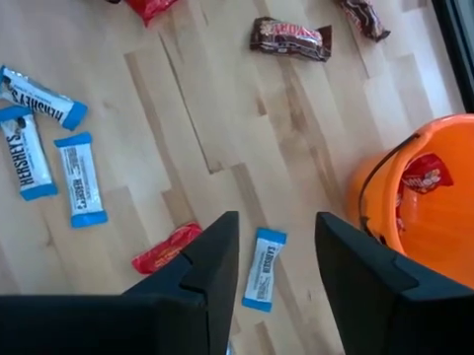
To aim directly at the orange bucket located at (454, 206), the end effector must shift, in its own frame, down.
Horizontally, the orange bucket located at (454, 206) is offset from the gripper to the right.
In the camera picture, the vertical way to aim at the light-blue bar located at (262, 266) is down.
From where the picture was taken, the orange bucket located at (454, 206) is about 0.373 meters away.
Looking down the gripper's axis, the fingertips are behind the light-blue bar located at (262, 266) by 0.206 meters.
